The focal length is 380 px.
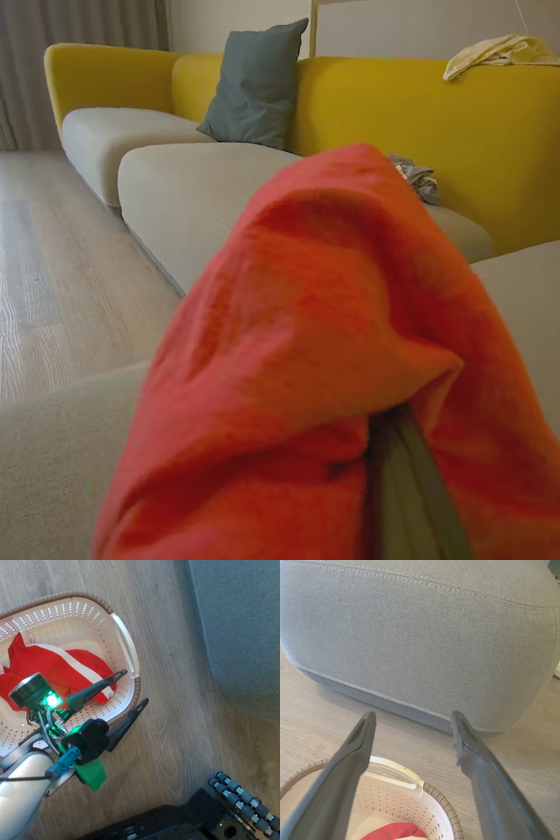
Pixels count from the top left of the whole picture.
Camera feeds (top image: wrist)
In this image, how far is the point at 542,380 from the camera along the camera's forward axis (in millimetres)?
312

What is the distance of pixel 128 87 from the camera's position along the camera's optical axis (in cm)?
223.8

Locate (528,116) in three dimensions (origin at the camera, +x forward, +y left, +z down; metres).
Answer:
(0.724, -0.510, -0.340)

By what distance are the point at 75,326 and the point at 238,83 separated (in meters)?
0.952

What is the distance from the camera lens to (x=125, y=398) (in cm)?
32.3

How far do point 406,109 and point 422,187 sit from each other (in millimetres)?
299

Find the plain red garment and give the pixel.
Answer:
(345,328)

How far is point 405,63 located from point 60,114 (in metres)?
1.917

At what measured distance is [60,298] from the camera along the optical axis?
3.733 feet

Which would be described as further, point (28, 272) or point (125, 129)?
point (125, 129)

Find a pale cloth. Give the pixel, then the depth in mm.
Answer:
[507,51], 826 mm

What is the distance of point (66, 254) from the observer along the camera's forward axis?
1.377 metres

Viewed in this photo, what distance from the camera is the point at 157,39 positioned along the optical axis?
2941 millimetres

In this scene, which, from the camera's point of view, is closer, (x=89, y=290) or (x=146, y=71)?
(x=89, y=290)

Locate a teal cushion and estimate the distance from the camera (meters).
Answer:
[255, 86], 1.350 meters

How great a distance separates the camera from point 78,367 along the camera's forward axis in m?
0.890

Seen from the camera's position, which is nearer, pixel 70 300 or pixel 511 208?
pixel 511 208

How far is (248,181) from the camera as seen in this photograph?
0.933 m

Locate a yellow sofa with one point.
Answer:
(453, 132)

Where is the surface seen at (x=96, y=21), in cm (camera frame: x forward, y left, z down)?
(274.3, 121.1, -172.1)

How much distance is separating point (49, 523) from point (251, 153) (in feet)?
3.652
